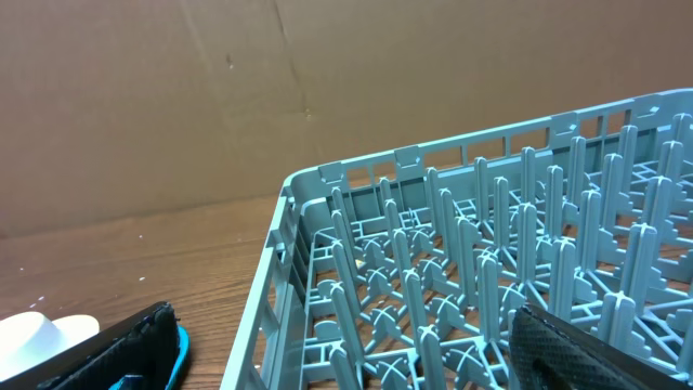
Looking at point <205, 186> and point <639, 330>, the one further back is point <205, 186>.
Measured from the camera, point <637, 85> is 53 cm away.
The camera sees point <357, 86> at a depth of 56 cm.
